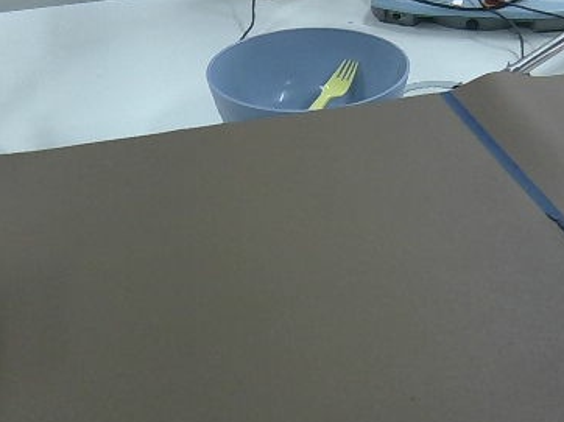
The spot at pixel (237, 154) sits 22 inches from the camera.
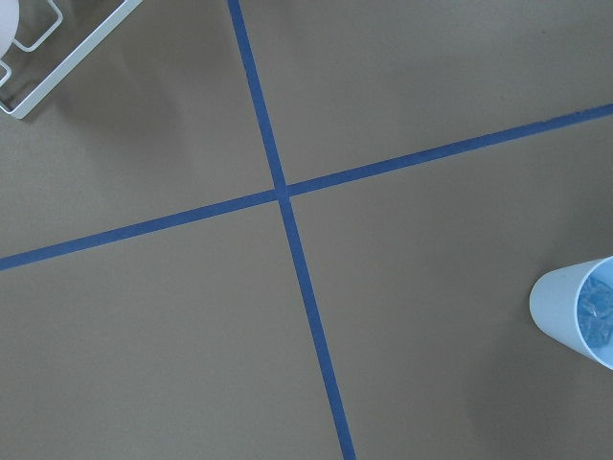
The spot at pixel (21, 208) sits 15 inches from the camera.
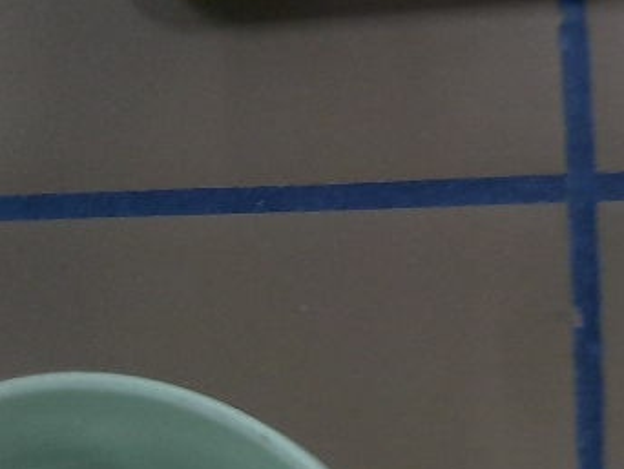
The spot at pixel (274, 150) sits 12 inches from the camera.
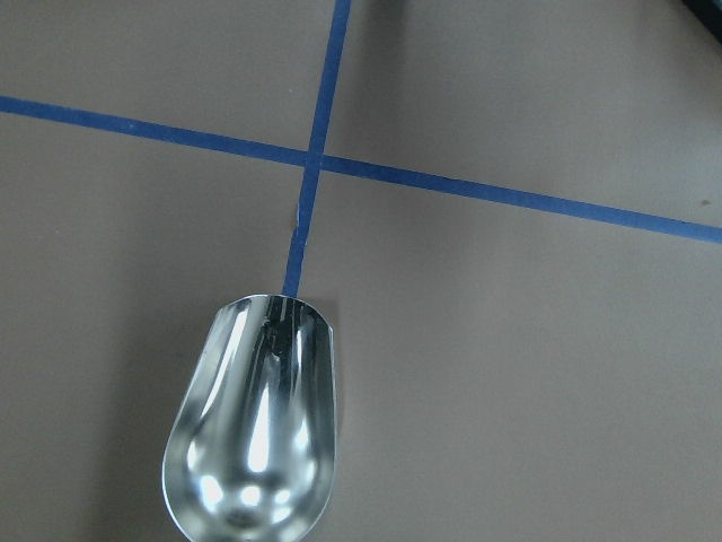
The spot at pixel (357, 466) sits 13 inches from the camera.
